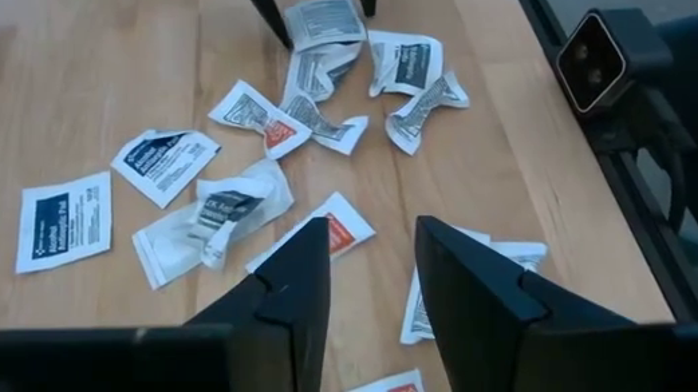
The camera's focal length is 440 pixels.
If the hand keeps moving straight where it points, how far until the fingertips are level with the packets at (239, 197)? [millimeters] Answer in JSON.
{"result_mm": 116}
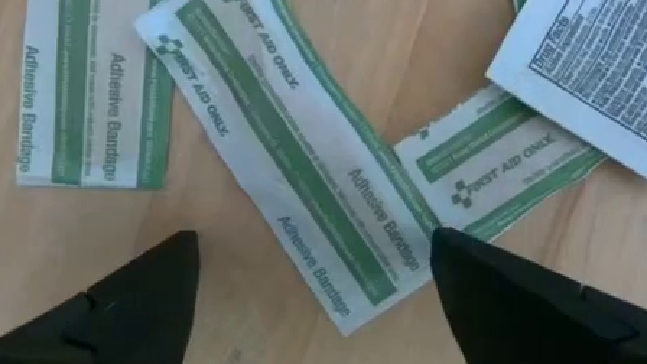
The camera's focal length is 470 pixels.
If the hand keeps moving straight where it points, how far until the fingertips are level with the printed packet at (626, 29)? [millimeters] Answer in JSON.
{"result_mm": 14}
